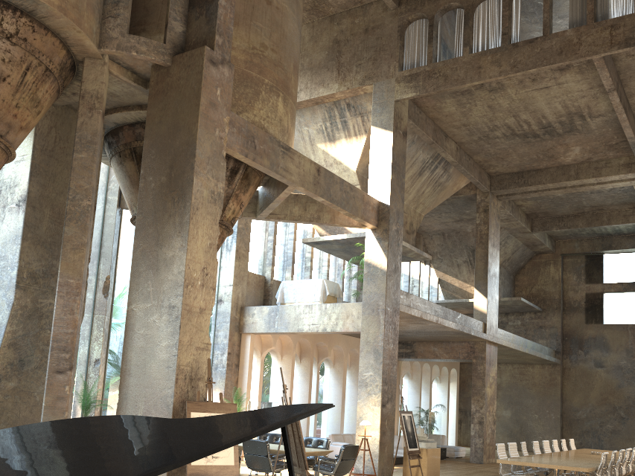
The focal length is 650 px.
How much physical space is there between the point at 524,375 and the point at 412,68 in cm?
1768

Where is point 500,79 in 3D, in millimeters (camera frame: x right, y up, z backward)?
(4296, 3696, -15812)

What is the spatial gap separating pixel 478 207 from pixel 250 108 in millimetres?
12021

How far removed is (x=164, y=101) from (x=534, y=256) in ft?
77.1

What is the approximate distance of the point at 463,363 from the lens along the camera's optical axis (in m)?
30.3

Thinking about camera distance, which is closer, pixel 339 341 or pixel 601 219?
pixel 339 341

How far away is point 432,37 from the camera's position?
51.7 ft

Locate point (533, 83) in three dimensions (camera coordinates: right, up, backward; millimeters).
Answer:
(5104, 3620, -15924)

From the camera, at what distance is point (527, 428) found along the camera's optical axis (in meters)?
28.0

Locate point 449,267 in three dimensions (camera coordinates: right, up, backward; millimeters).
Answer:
(5649, -1273, -28050)

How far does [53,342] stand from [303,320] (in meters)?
8.24

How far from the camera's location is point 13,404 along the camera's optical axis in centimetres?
1050

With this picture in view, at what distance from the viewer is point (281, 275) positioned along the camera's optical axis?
5700 centimetres

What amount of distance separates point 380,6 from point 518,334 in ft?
57.9

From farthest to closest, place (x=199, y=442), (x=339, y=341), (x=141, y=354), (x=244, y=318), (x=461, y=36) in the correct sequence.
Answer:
(x=339, y=341), (x=244, y=318), (x=461, y=36), (x=141, y=354), (x=199, y=442)

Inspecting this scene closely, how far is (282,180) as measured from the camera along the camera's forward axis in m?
12.5

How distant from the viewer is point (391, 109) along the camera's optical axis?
15.9 m

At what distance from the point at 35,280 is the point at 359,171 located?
9.64 m

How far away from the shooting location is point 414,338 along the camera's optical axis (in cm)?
2118

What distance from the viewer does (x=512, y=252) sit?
1105 inches

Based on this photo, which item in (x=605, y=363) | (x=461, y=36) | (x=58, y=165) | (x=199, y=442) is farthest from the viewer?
(x=605, y=363)

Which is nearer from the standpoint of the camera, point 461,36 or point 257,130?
point 257,130

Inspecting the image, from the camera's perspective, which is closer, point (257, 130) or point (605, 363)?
point (257, 130)
